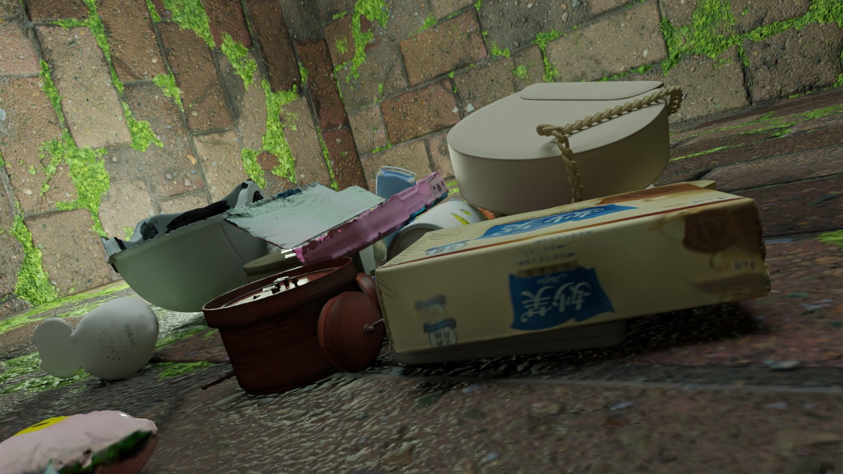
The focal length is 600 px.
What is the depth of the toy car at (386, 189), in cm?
86.5
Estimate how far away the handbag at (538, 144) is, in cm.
61.6
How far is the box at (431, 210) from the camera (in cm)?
79.0
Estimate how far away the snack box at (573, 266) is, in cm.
39.8
